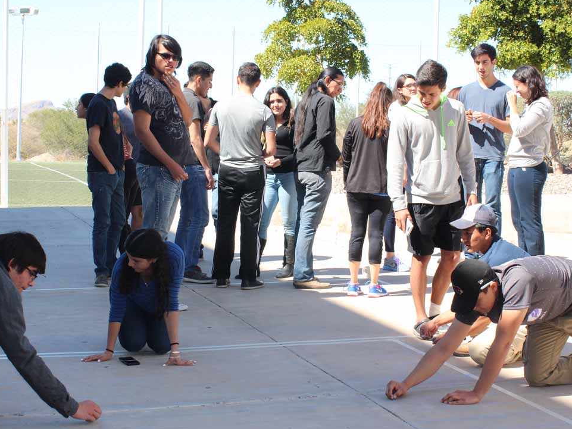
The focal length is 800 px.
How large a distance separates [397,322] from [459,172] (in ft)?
4.02

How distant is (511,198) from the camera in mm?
7471

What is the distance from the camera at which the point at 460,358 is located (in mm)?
5119

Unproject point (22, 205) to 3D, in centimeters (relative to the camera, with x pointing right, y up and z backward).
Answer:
(-781, 26, -2387)

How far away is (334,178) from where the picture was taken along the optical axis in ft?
68.7

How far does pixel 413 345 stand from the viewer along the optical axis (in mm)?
5386

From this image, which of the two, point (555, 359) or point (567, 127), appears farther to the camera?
point (567, 127)

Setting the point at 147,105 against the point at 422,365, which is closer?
the point at 422,365

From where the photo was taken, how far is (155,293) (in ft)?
15.9

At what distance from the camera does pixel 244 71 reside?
268 inches

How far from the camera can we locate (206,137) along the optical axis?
7.19m

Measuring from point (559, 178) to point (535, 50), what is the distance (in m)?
3.34

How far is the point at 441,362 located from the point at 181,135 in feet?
10.1

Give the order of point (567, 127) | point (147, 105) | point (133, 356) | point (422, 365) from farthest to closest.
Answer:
point (567, 127) > point (147, 105) > point (133, 356) > point (422, 365)

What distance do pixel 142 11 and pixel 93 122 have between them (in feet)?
42.1

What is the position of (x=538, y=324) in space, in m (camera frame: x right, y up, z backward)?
(1.42, -0.62, -4.45)

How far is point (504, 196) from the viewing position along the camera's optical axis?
13477mm

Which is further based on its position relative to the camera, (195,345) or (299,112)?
(299,112)

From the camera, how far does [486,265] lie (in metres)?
3.90

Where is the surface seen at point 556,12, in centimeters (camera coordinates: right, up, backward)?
(685, 512, -2010)

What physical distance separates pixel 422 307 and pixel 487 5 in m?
16.5

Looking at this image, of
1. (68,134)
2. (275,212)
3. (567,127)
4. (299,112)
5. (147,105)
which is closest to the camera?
(147,105)

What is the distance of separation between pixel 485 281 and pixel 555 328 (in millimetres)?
805
